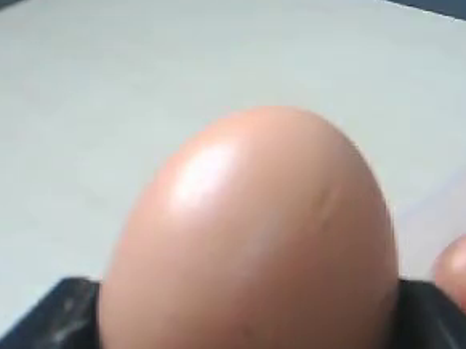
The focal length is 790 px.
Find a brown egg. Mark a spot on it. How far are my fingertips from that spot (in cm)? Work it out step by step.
Where the fingertips would meet: pixel (250, 333), depth ≈ 12.0 cm
Brown egg: pixel (250, 288), depth ≈ 9.8 cm
Forward = object depth − fingertip depth = 9.8 − 12.0 = -2.2 cm
Right of the fingertips ≈ 0.0 cm
Down from the fingertips ≈ -1.1 cm
Distance = √(forward² + right² + down²) = √((-2.2)² + 0.0² + (-1.1)²) = 2.5 cm
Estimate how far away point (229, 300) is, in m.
0.098
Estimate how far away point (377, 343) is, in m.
0.106
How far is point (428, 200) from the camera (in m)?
0.365
